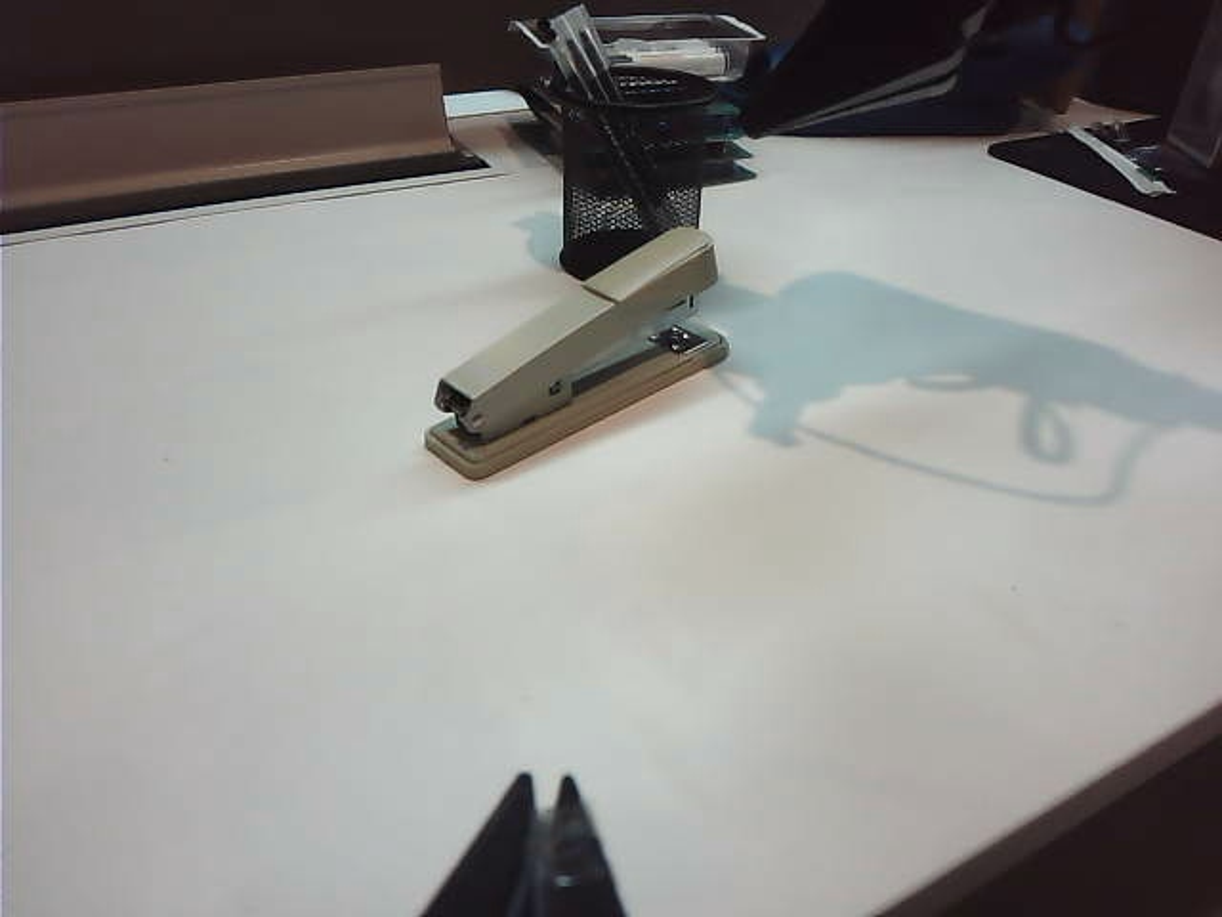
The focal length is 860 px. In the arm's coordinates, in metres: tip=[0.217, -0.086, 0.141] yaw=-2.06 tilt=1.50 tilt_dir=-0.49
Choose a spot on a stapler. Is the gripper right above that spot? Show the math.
Stapler: at (575, 354)
Where the gripper would land: below the image
Offset right in the image ~ -0.017 m
Offset up in the image ~ 0.273 m
Image right, in the arm's axes = (cos(yaw), sin(yaw)) = (cos(-2.06), sin(-2.06)) = (-0.470, -0.883)
Image up, in the arm's axes = (-sin(yaw), cos(yaw)) = (0.883, -0.470)
Move = offset right * image right + offset up * image up = -0.017 * (-0.470, -0.883) + 0.273 * (0.883, -0.470) = (0.249, -0.113) m
New position = tip + move = (0.217, -0.086) + (0.249, -0.113) = (0.466, -0.199) m
Length of the move = sqrt(0.249**2 + (-0.113)**2) = 0.273 m
Lined up (within 0.02 m)? 0.273 >= 0.02, so no
